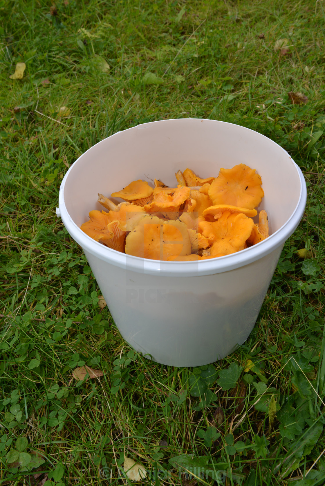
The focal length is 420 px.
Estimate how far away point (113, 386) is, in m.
0.51
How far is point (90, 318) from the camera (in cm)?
58.4
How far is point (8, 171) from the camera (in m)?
0.75
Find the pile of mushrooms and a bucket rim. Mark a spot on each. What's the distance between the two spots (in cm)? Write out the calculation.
Pile of mushrooms: at (183, 216), depth ≈ 50.3 cm
Bucket rim: at (185, 266), depth ≈ 36.2 cm
Gap across the image ≈ 5.2 cm
Depth gap = 50.3 - 36.2 = 14.1 cm
Distance = √(gap across the image² + depth gap²) = √(5.2² + 14.1²) = 15.0 cm
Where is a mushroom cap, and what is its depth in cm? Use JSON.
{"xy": [158, 239], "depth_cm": 44.0}
